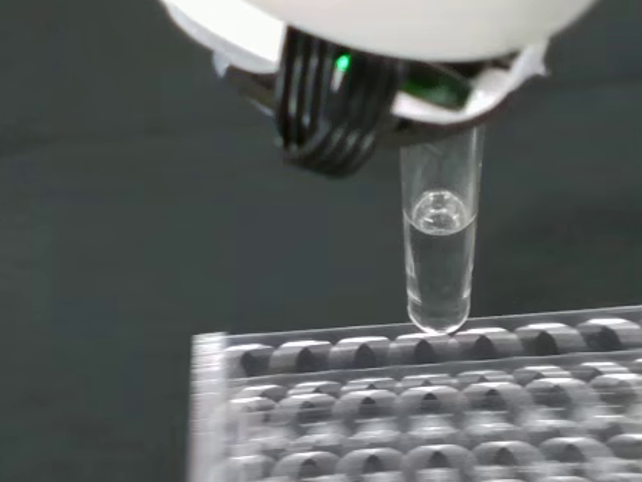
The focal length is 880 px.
Which is farther from the spot the photo was taken from, the spot at pixel column 489, row 261 or the spot at pixel column 224, row 412? -> The spot at pixel column 489, row 261.
Camera distance of the spot at pixel column 579, row 264 (centimetres)? -> 45.1 cm.
I want to know how far the spot at pixel column 563, row 476 is from the camera. Give it in centimetres. -> 38.0 cm.
camera to the spot at pixel column 608, row 173 distance pls
Give it in centimetres. -> 48.5 cm.
distance camera the spot at pixel column 359, row 237
Give it in centimetres. -> 47.8 cm.
how far away is the spot at pixel column 460, row 472 from the spot at pixel column 224, row 412
Give it in centimetres. -> 11.1 cm.
Depth of the spot at pixel column 460, row 472 from the viewer (centimetres)? -> 38.7 cm.
